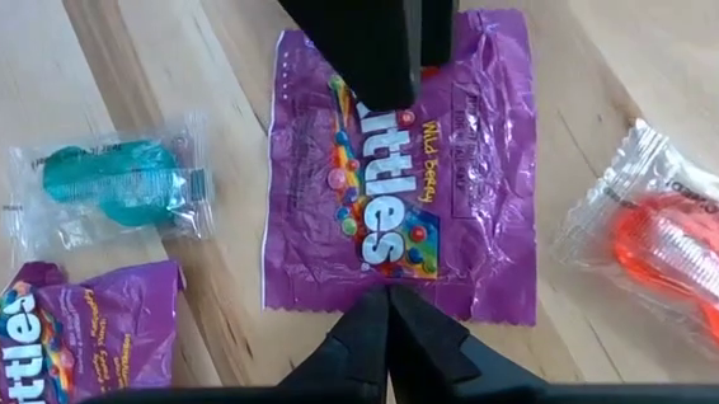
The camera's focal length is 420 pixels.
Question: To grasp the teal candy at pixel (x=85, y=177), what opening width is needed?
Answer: 22 mm

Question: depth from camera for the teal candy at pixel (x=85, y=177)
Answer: 124 mm

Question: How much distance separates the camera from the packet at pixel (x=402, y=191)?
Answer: 109 mm

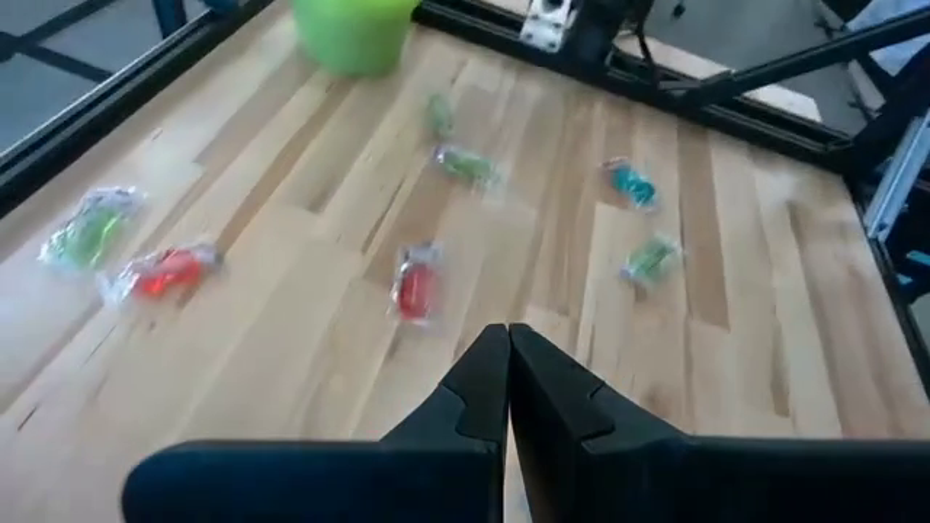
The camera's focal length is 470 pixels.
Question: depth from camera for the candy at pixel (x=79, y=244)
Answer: 313 mm

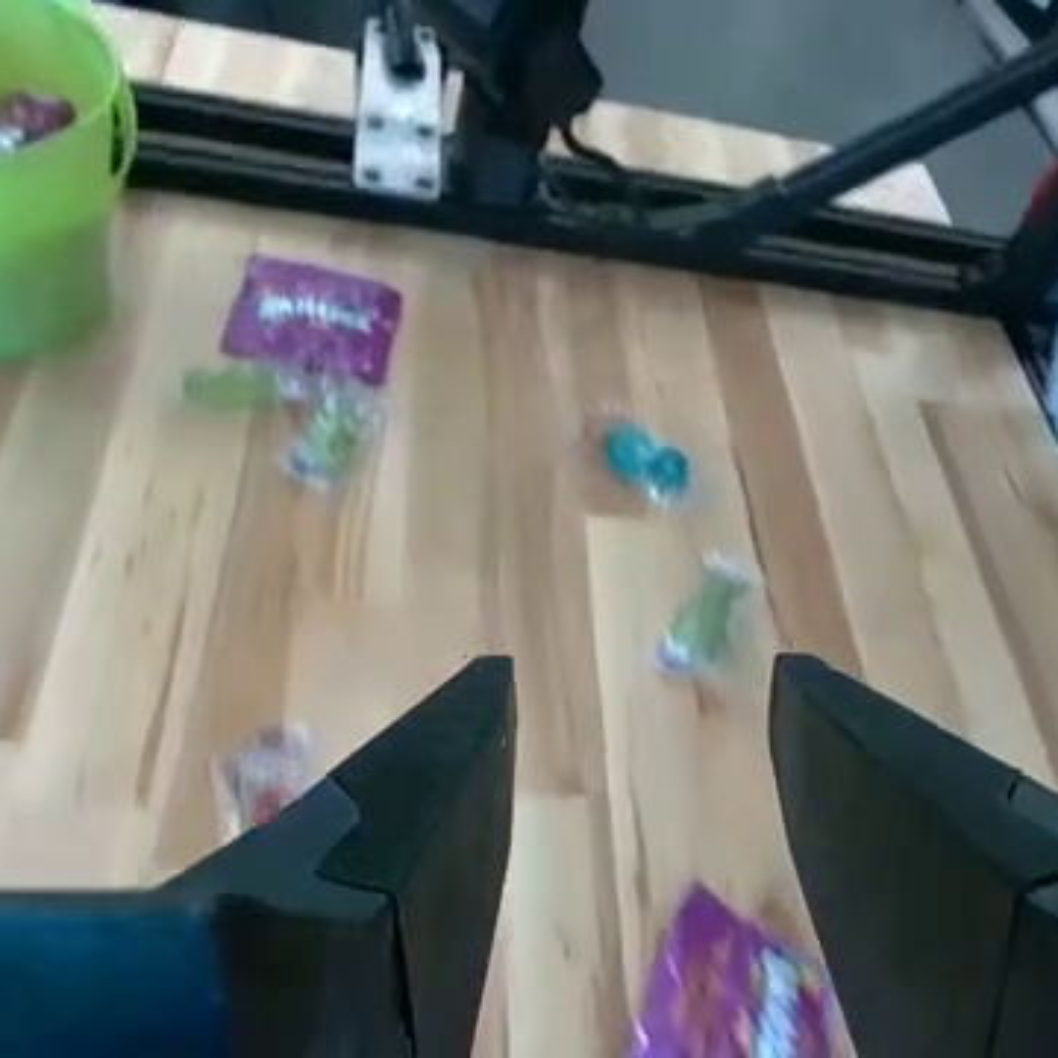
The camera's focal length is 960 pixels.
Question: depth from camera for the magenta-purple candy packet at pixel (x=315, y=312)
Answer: 503 mm

